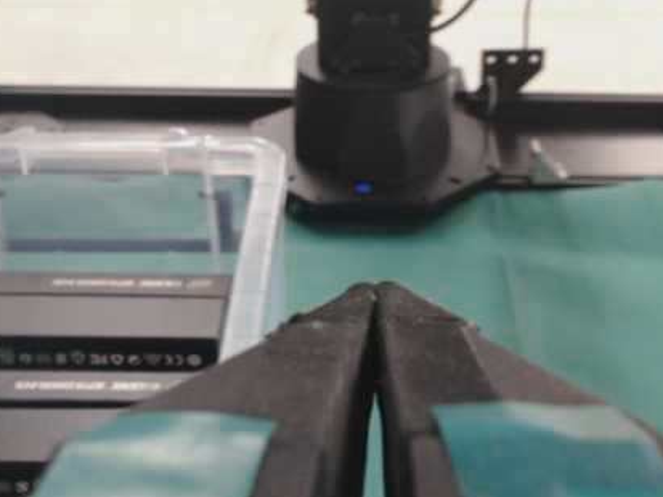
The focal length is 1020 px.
Query: Give me the direct distance from the case seen at x=87, y=172 to the spot at pixel x=459, y=371. (in centimetres) Digits only.
Result: 43.1
Query: Give the 3D distance separating the spot at pixel x=474, y=172 and the spot at pixel x=159, y=71. (in centimetres) Digits only.
Result: 217.2
Query: Say whether the spot at pixel x=18, y=18 sits closer to the lens than the case seen at x=87, y=172 does.
Result: no
Query: Estimate the camera's range to the spot at pixel x=195, y=108. (in centimetres) Digits only.
Result: 82.4
Query: Check if the spot at pixel x=366, y=157 is closer to camera than the spot at pixel x=159, y=71.
Result: yes
Query: Measure the spot at pixel x=395, y=111 to the spot at pixel x=195, y=108, straight line. (in centimetres) Digits only.
Result: 22.0
Query: How much greater is the camera distance to the spot at pixel x=474, y=172 than to the spot at pixel x=459, y=371 in centimetres? Digits only.
Result: 62.7
Query: Let me know the depth of the spot at pixel x=395, y=111. (in centimetres) Digits only.
Result: 66.5
